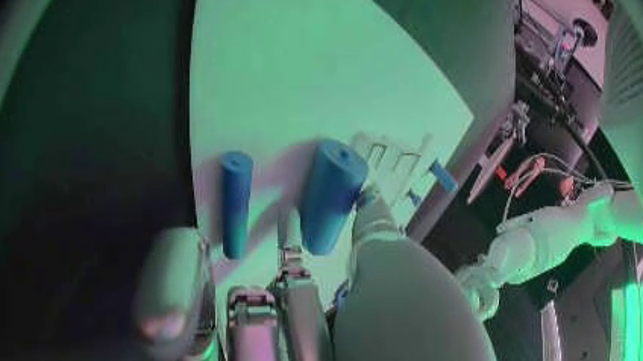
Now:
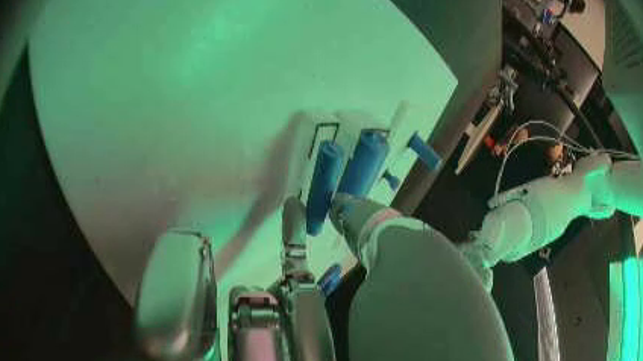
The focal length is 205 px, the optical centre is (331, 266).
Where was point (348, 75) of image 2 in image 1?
[393, 109]
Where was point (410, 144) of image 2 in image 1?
[431, 169]
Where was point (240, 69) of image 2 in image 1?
[330, 93]
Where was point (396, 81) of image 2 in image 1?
[425, 115]
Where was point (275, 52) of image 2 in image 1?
[352, 86]
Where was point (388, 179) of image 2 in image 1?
[412, 198]
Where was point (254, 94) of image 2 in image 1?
[334, 114]
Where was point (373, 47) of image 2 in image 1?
[413, 89]
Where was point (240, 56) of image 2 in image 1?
[332, 85]
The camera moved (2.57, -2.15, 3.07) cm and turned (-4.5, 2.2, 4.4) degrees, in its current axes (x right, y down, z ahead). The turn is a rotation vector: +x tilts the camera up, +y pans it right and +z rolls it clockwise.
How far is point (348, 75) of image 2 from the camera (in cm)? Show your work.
Match in image 1: (393, 109)
Lens distortion: too large to triangulate
Depth: about 10.3 cm
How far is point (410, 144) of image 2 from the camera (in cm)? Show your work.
Match in image 1: (431, 169)
Lens distortion: too large to triangulate
Depth: about 21.8 cm
